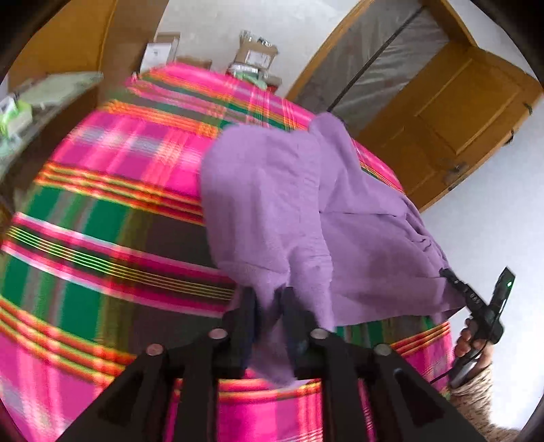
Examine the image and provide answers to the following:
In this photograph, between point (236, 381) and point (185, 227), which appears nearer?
point (236, 381)

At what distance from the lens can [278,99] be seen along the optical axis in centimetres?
42.6

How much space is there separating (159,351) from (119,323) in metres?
0.078

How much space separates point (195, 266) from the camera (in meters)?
0.158

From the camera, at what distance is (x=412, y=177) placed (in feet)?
3.351

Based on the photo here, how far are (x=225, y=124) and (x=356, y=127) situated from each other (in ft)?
5.816

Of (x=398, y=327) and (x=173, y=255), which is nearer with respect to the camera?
(x=173, y=255)

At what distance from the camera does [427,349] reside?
0.248 m

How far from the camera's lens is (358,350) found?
7.1cm

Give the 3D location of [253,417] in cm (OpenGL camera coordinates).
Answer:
(-1.2, -13.6, -11.6)

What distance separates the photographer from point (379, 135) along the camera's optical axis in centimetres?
137.9

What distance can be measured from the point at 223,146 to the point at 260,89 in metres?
0.395

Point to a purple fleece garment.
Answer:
(289, 204)

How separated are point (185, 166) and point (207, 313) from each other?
14.9cm

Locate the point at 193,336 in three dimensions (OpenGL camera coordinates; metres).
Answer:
(-0.055, -0.071, -0.132)

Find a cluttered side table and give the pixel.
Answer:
[41, 99]

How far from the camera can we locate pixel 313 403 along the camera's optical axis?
0.460 ft

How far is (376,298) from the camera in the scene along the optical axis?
212 mm
